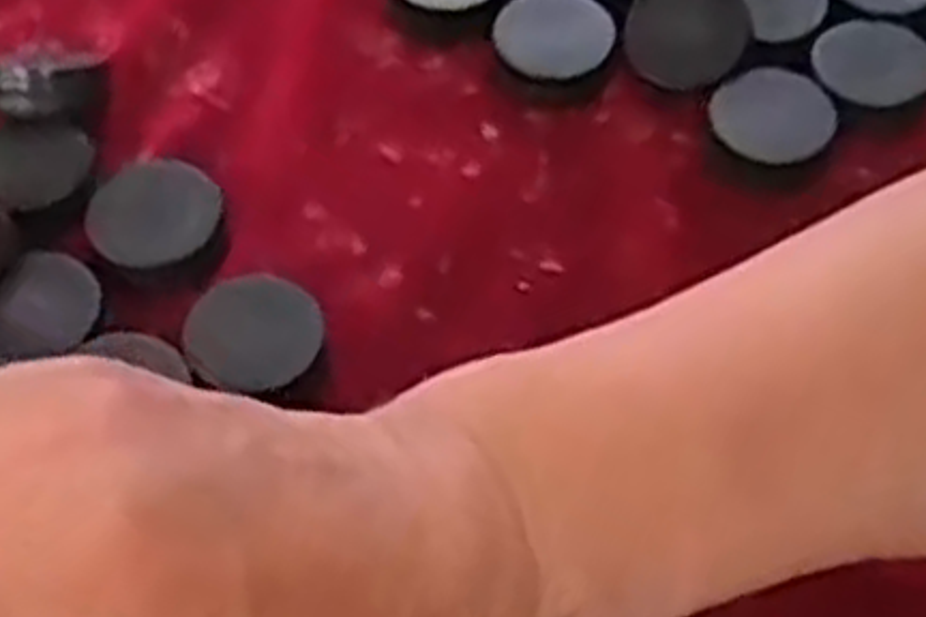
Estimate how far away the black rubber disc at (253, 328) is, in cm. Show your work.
Opposite edges: (180, 336), (326, 336)
True size ≈ 3.5 cm
Size in the image = 326 - 180 = 146 px
Focal length ≈ 1530 px
Depth = focal length * true size / size in the image = 1530 * 3.5 / 146 = 36.7 cm
